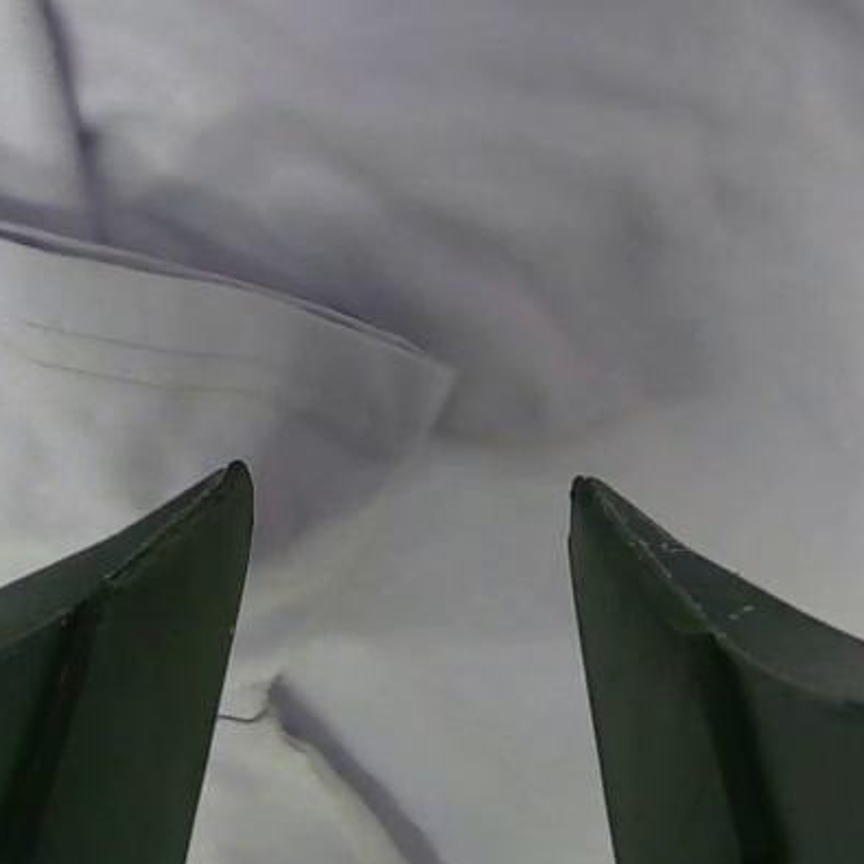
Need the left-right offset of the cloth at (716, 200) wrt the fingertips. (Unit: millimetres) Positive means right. 59
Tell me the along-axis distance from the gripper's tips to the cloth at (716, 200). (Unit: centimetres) 5.7
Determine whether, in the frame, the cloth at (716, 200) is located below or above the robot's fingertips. above
